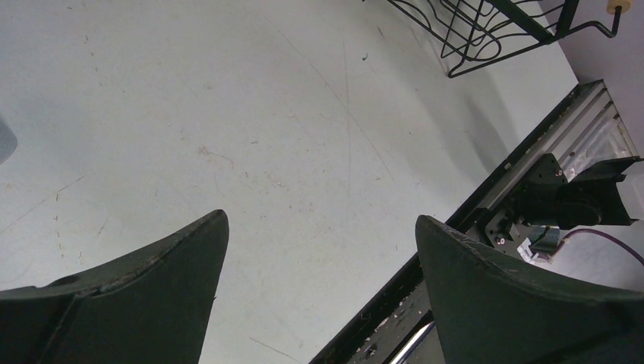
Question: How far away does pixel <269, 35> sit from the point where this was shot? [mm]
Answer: 381 millimetres

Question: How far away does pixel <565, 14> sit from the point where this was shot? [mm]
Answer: 349 millimetres

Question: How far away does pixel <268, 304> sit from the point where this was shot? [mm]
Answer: 367 millimetres

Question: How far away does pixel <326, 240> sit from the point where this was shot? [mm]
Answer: 396 millimetres

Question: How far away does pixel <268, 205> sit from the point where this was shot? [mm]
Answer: 371 millimetres

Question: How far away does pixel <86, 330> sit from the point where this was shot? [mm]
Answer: 62 millimetres

